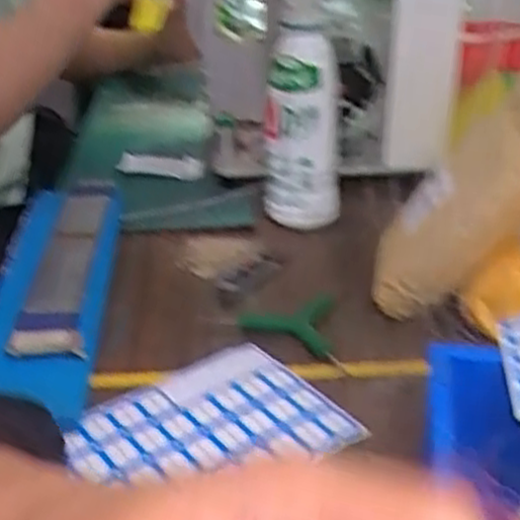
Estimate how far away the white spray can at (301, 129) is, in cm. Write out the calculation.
Edge pixels: (302, 29), (302, 230)
Real span ≈ 18.2 cm
Apparent span = 230 - 29 = 201 px
Focal length ≈ 810 px
Distance = focal length * real span / apparent span = 810 * 18.2 / 201 = 73.3 cm
